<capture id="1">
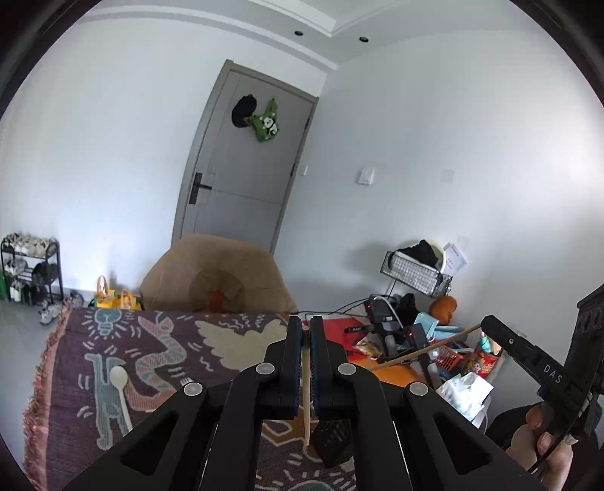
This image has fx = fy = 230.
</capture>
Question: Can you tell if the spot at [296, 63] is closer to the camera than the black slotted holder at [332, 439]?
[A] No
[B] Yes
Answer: A

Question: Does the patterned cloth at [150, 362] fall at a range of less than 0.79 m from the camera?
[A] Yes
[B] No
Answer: A

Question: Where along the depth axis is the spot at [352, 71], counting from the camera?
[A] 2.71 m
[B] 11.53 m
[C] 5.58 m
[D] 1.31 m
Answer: D

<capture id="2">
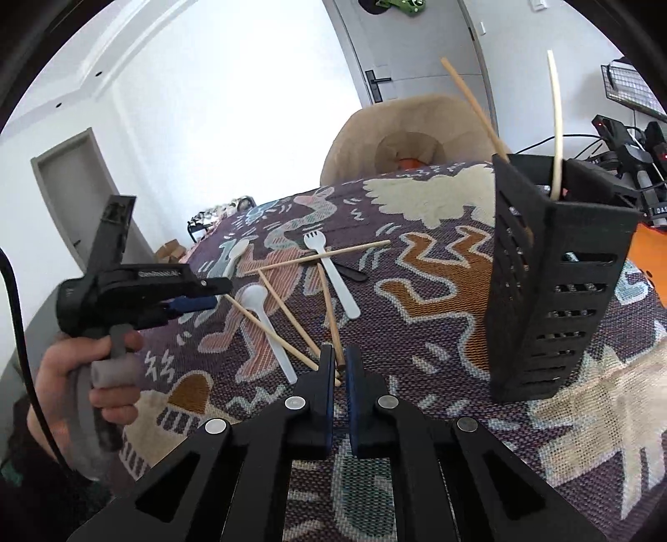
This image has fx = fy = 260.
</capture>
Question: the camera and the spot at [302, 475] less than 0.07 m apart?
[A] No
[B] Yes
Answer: A

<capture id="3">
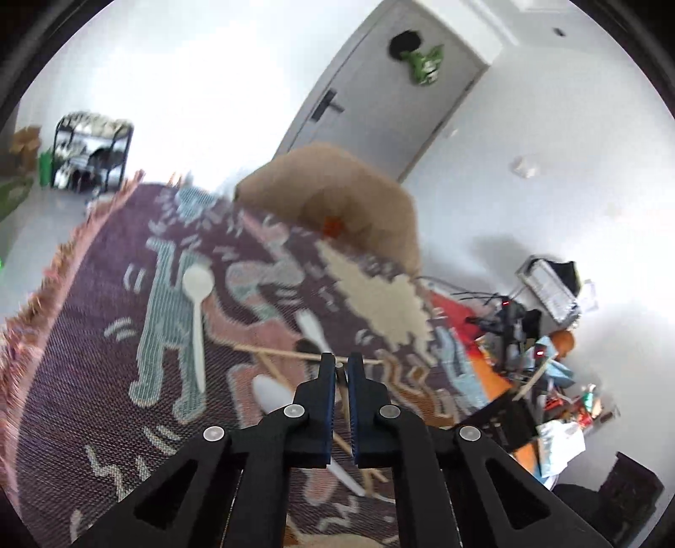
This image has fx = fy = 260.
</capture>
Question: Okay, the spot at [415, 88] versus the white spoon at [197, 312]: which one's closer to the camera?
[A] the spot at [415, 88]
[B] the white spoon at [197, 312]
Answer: B

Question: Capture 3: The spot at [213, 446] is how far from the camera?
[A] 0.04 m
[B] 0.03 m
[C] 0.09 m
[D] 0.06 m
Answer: D

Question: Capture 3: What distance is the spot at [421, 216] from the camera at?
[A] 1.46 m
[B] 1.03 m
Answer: A

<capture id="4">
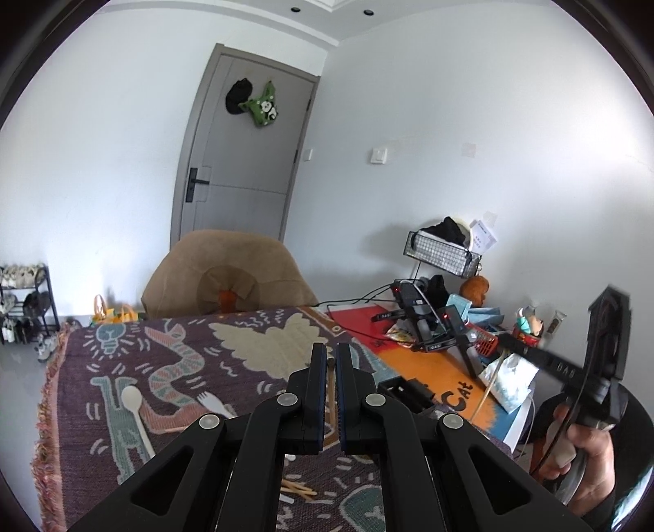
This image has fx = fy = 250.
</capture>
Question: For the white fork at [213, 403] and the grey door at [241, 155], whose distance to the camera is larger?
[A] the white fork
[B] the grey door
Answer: B

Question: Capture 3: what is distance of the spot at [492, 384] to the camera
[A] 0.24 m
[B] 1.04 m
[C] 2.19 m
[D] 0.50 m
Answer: D

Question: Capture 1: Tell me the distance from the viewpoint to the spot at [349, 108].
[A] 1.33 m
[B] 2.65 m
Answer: A

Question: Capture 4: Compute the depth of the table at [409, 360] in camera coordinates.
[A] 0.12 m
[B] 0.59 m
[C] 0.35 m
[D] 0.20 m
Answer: B

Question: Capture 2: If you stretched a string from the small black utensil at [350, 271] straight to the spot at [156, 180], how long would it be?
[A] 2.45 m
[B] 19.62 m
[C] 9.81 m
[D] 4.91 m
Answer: A

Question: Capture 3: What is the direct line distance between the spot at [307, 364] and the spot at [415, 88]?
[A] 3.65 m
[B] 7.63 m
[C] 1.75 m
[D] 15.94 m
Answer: C

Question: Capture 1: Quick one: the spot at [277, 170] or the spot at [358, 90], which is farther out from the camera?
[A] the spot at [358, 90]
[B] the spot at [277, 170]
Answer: B

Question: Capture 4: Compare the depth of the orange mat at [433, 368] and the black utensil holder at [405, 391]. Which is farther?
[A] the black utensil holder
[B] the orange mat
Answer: B

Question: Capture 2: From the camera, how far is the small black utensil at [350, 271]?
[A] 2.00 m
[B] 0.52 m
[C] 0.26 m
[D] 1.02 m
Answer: C

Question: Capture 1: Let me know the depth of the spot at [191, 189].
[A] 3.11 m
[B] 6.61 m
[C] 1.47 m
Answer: C

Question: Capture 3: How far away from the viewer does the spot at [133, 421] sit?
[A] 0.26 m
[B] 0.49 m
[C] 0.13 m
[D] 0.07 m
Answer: C

